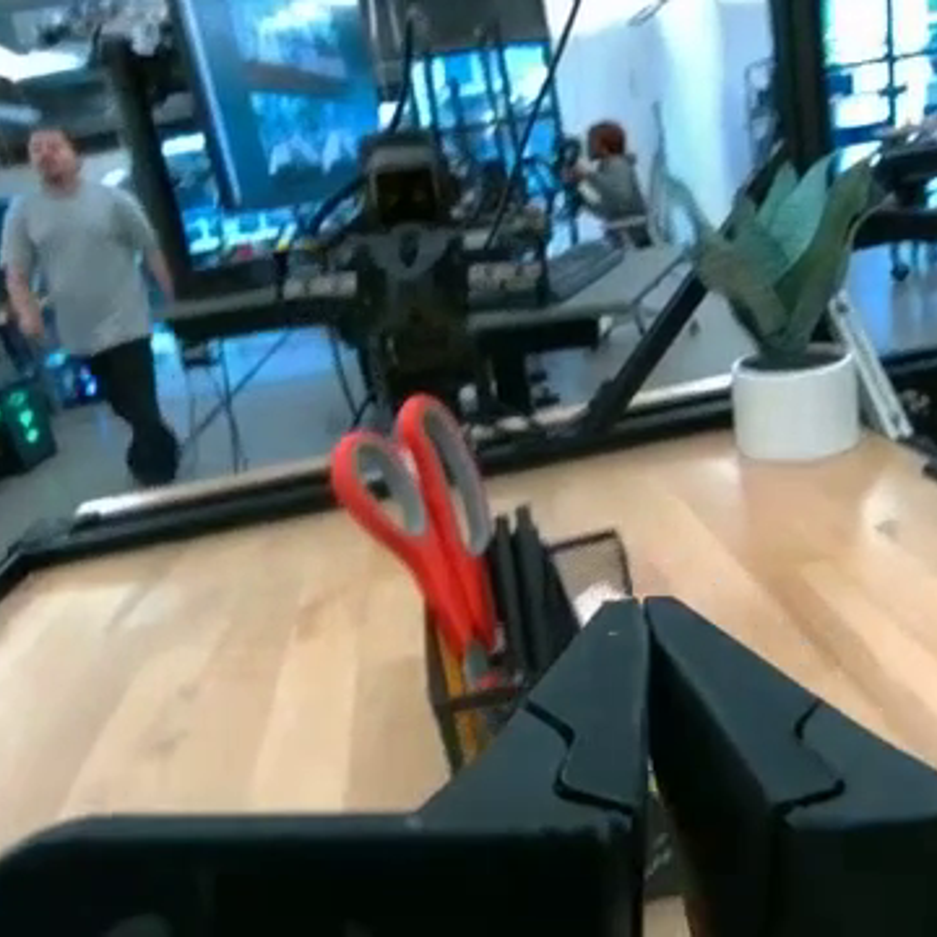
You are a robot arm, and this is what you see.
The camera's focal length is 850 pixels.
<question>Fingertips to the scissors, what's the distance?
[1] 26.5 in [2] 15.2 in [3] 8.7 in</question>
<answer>3</answer>
